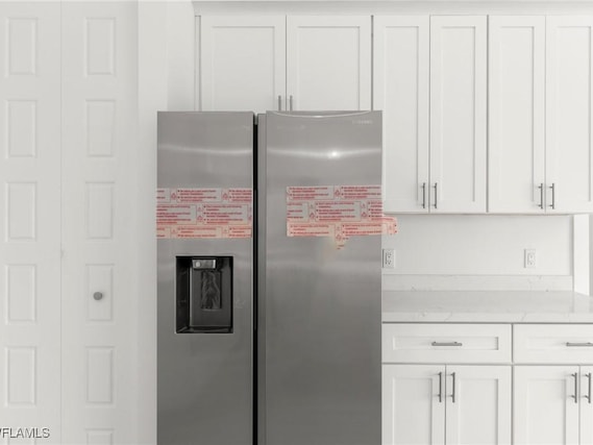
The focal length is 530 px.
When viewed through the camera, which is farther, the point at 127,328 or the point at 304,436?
the point at 127,328

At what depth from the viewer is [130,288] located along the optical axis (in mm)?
2602

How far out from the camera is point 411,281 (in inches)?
119

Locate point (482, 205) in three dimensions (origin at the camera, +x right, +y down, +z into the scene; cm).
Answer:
(95, -9, 271)

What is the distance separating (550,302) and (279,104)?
1.70 m

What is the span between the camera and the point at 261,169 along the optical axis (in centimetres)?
222

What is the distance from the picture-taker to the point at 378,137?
2203 mm

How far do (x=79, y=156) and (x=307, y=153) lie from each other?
1.21 metres

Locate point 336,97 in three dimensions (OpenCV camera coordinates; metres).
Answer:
(0.20, -0.64, 2.73)

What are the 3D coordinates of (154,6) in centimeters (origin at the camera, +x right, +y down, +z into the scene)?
(-66, -101, 250)

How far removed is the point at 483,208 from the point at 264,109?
4.06 feet

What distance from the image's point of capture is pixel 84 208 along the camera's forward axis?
2668 millimetres

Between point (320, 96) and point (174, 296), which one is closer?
point (174, 296)

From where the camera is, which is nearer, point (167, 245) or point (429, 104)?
point (167, 245)

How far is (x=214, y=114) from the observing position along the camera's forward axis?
7.29ft

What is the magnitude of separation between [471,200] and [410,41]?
0.88 meters

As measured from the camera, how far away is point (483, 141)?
2.70 m

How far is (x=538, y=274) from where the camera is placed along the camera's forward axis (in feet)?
9.85

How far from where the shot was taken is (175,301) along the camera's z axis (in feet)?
7.27

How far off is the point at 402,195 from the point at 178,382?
4.63 ft

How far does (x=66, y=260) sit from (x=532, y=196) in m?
2.38
